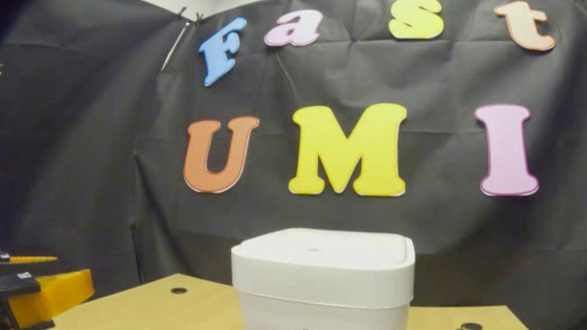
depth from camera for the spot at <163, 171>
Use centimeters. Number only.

112.7

